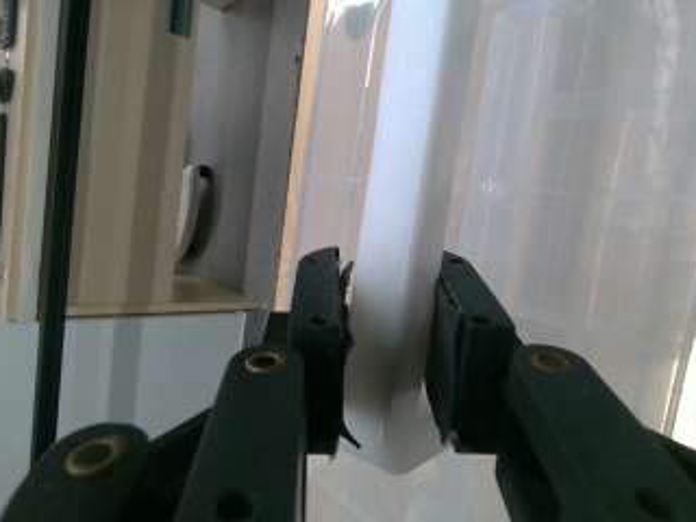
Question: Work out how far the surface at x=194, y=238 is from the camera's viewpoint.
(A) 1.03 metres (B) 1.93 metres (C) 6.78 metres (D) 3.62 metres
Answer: (B) 1.93 metres

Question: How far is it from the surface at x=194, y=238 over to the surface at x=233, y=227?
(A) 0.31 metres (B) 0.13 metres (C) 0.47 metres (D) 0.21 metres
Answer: (A) 0.31 metres

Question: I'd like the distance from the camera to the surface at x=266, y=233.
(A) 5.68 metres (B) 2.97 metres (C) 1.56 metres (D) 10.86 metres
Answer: (C) 1.56 metres

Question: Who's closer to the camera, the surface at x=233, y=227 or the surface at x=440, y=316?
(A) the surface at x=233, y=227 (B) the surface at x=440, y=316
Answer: (B) the surface at x=440, y=316

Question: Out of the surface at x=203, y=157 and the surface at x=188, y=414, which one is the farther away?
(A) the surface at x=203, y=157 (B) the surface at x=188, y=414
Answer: (A) the surface at x=203, y=157

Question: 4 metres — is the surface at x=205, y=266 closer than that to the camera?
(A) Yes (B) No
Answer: (A) Yes

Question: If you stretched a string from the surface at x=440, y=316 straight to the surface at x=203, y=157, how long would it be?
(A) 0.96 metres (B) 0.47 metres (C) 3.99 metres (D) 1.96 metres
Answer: (D) 1.96 metres

